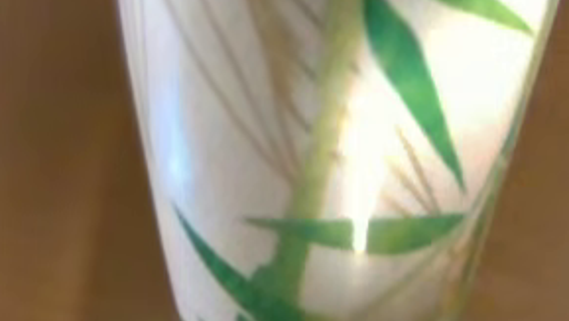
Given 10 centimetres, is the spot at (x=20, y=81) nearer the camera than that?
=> nope
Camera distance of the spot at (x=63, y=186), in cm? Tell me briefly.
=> I'd say 19.0 centimetres.
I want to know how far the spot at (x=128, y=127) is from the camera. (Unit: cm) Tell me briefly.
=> Around 18.0 centimetres.
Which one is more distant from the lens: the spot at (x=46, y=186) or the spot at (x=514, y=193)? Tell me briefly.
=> The spot at (x=46, y=186) lies farther out.
